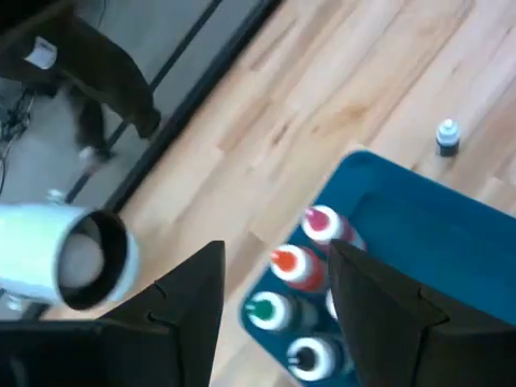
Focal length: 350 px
How should the TCP move, along its own three axes, to reach the blue tray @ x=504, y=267? Answer: Right by 0.197 m; down by 0.093 m; forward by 0.146 m.
